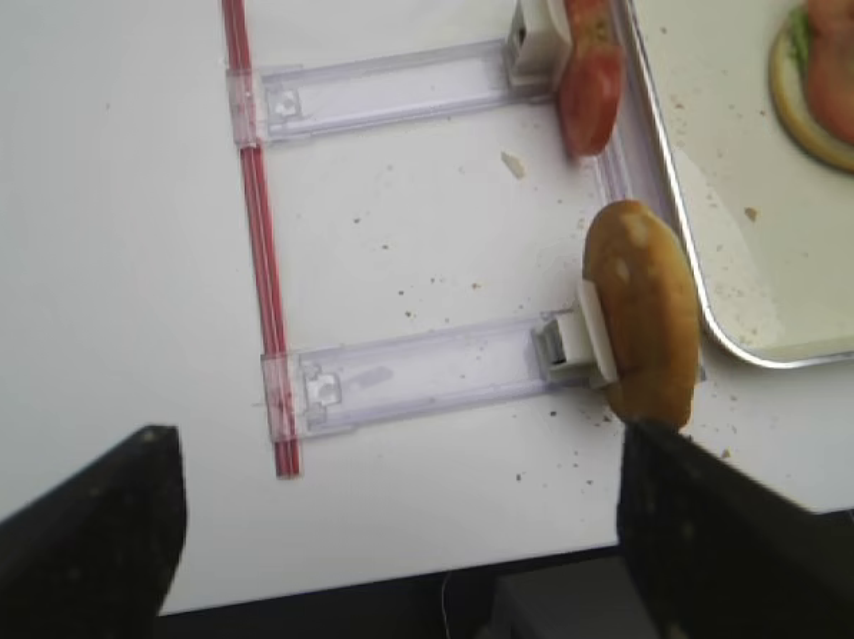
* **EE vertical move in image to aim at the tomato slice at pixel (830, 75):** Up
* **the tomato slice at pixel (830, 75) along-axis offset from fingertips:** 22.0 centimeters
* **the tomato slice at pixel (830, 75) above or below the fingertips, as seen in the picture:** Above
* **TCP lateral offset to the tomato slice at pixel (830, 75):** Right by 19.0 centimeters
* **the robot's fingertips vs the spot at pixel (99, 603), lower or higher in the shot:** Higher
